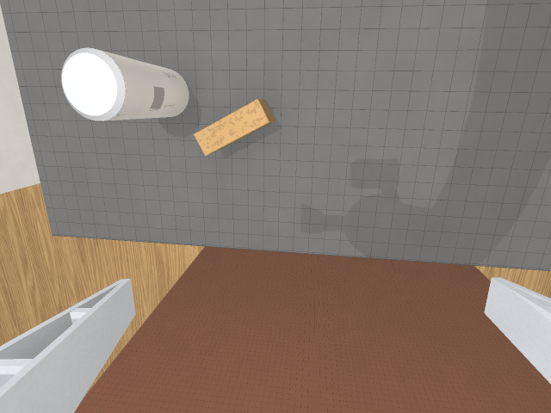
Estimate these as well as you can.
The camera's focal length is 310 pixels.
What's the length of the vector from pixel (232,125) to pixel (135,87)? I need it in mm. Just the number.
94

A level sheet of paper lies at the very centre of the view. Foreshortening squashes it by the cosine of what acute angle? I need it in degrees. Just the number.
19

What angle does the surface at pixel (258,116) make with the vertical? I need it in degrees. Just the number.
90

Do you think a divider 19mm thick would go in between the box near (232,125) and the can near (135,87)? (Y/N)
Y.

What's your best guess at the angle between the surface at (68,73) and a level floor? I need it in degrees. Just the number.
0

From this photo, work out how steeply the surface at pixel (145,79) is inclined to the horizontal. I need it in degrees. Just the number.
90

